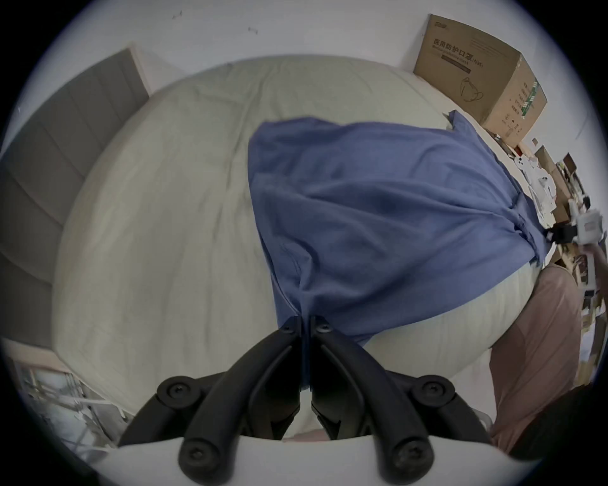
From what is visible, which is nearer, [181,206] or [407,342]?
[407,342]

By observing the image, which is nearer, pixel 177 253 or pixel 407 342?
pixel 407 342

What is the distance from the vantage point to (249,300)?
0.149 meters

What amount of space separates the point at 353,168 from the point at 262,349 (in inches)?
8.29

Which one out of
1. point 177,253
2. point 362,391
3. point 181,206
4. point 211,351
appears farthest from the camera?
point 181,206

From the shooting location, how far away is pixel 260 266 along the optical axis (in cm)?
16.1

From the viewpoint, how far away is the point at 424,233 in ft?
0.543

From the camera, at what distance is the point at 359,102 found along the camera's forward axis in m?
0.291

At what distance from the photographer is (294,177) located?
19.9 cm

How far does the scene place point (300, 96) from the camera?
0.292m

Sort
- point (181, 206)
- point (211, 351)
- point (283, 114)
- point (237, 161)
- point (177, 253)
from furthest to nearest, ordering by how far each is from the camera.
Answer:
point (283, 114) → point (237, 161) → point (181, 206) → point (177, 253) → point (211, 351)

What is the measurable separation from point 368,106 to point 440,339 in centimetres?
41.4

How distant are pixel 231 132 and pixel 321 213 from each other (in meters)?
0.212

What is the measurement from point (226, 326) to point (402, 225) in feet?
0.648

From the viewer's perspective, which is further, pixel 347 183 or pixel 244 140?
pixel 244 140

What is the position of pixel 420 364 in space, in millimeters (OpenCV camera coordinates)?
(116, 121, 128)

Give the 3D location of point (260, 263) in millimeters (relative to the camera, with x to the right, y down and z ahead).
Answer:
(-41, 18, 162)

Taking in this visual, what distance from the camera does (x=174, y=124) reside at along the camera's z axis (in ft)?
0.884

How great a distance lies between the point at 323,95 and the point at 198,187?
0.318 meters

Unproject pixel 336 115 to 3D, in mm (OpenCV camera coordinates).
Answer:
(56, -224, 260)

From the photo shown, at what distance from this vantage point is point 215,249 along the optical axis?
16.6cm

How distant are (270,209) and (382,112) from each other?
324 millimetres

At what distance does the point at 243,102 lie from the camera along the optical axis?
28.4 centimetres
